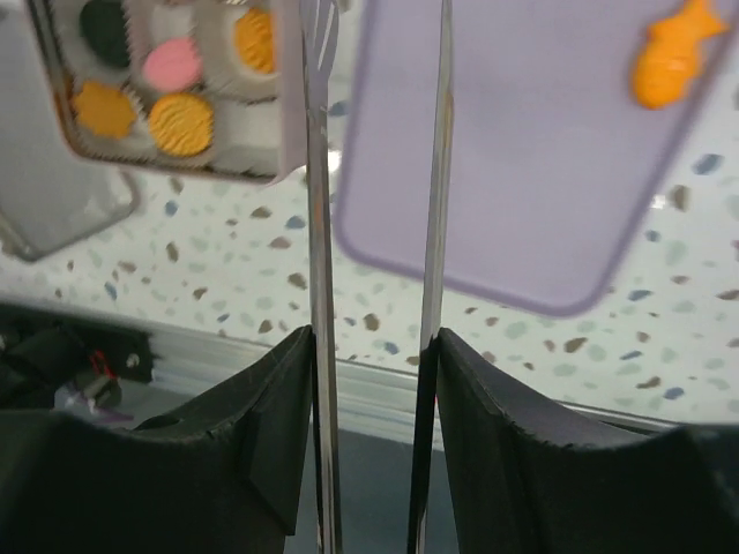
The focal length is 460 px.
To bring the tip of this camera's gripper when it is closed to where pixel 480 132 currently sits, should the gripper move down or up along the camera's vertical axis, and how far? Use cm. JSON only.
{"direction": "up", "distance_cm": 12.5}

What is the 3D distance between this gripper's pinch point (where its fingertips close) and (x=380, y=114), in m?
0.229

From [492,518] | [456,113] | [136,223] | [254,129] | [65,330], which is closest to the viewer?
[492,518]

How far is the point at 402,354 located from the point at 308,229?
154mm

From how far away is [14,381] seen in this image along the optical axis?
418 mm

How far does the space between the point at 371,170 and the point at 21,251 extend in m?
0.396

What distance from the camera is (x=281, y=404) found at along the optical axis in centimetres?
9.4

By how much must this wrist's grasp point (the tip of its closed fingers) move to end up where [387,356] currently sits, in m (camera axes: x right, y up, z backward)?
(0.010, -0.051, -0.286)

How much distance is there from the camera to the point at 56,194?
0.433m

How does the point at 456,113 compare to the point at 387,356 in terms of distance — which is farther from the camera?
the point at 387,356

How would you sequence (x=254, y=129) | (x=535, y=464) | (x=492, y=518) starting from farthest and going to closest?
(x=254, y=129), (x=492, y=518), (x=535, y=464)

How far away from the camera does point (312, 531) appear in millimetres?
558

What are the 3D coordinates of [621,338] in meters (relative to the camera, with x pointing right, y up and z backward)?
(0.201, -0.045, -0.373)

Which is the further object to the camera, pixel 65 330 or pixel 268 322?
pixel 65 330

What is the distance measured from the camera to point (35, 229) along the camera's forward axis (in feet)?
1.511

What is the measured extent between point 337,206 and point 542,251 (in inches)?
6.50

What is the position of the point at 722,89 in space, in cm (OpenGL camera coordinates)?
(21.3, 12.1, -27.9)

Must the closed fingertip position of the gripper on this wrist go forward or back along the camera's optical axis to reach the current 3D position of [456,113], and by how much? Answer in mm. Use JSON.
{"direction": "forward", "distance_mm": 169}

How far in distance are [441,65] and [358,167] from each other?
9.5 cm

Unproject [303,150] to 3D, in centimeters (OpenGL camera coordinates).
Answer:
(-5.3, 9.4, -32.0)

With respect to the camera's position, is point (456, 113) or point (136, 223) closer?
point (456, 113)

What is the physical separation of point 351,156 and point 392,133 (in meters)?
0.036

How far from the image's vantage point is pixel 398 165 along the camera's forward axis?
0.345m

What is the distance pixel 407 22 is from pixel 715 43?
0.187 m

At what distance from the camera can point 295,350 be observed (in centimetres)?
11.8

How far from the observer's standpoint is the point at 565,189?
1.068ft

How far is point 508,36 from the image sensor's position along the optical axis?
0.290 metres
